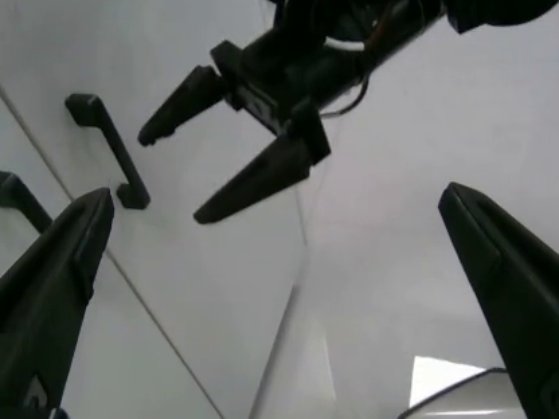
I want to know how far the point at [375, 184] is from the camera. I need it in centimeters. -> 110cm from the camera.
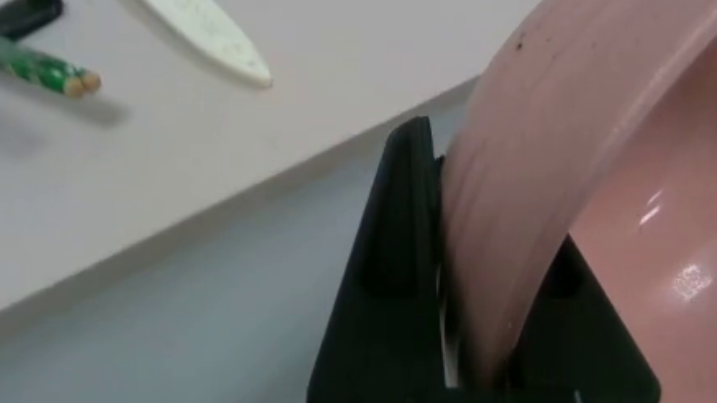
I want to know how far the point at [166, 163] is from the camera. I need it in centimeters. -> 22cm from the camera.
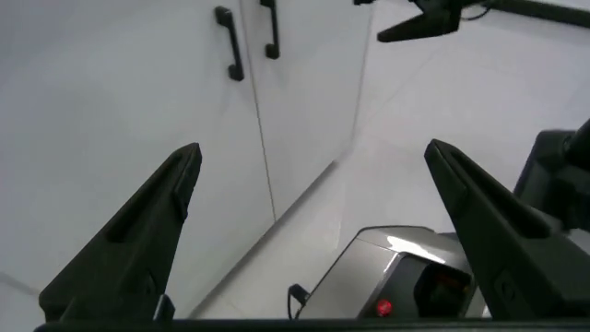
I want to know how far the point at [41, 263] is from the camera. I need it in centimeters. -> 36cm from the camera.
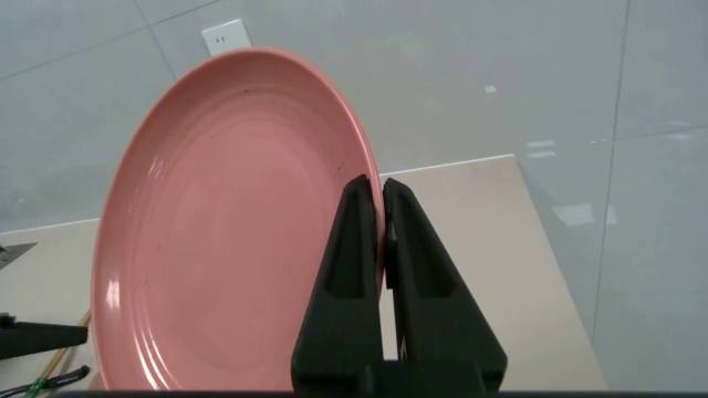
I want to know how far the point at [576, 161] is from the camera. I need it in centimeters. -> 66cm from the camera.
